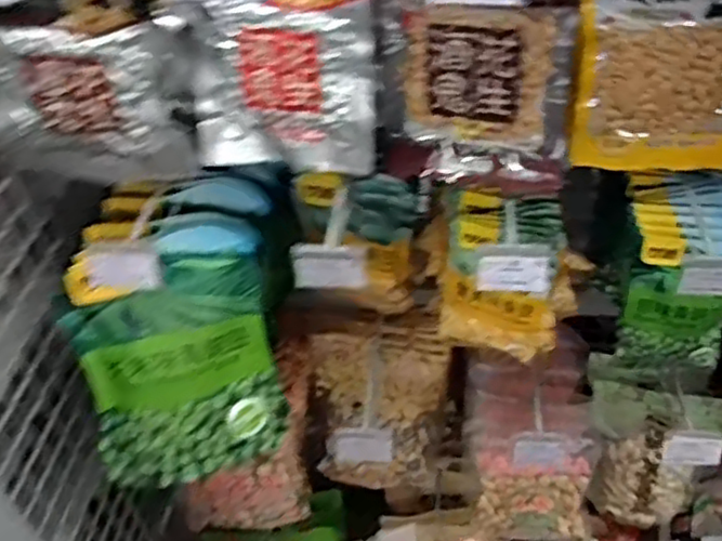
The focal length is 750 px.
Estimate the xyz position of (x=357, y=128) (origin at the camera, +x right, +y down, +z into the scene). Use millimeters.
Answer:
(-1, -128, 671)

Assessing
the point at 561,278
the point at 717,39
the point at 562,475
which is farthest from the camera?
the point at 562,475

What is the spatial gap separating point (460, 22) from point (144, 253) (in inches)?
13.09

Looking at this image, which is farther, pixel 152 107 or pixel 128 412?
pixel 128 412

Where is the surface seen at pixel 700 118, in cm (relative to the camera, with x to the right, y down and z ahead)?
(30.8, -13.8, 63.7)

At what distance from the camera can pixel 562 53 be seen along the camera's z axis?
0.619m

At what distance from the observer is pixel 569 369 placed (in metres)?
0.951

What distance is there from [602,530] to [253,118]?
0.790 metres

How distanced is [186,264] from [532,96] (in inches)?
13.88

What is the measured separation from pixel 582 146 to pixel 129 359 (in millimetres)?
471

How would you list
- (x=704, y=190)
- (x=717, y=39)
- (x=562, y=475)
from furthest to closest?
(x=562, y=475), (x=704, y=190), (x=717, y=39)

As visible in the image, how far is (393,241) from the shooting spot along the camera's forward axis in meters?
0.786

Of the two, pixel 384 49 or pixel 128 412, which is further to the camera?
pixel 128 412

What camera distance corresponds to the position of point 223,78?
687 mm

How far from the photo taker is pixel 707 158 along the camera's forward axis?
671 millimetres

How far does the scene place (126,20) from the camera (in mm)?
595

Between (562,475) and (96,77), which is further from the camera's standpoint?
(562,475)

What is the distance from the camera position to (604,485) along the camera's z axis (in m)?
0.990

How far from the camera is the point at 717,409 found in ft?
2.858

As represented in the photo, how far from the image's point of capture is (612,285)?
0.808 m

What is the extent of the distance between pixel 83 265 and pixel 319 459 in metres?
0.496

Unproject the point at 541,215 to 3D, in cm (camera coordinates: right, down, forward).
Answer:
(17.5, -5.3, 70.2)

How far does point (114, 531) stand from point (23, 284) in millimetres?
357
